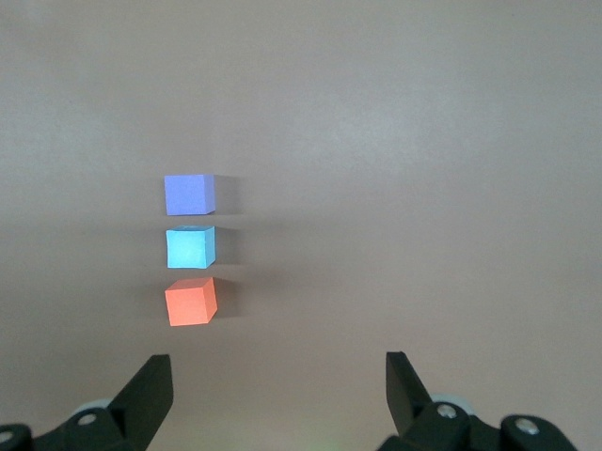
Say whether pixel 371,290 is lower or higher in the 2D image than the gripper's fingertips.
Pixel 371,290 is higher in the 2D image.
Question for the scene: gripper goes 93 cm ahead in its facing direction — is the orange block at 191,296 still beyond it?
no
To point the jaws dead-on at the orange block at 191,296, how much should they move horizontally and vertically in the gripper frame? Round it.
It's 16 cm to the left and 10 cm down.
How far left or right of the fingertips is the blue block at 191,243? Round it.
That's 15 cm to the left.
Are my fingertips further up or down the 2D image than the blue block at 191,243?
The fingertips are further down in the 2D image.
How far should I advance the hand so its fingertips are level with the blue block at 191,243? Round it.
It's 38 cm.
